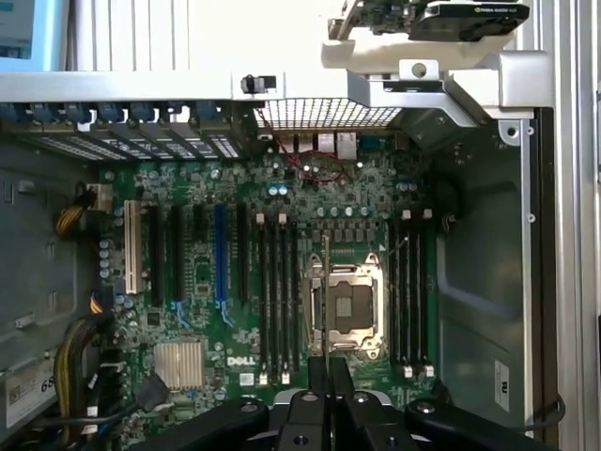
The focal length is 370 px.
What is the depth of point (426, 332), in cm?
35.9
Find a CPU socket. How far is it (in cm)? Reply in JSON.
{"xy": [351, 312], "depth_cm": 35.9}
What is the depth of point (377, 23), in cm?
32.8
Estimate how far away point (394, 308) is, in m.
0.36
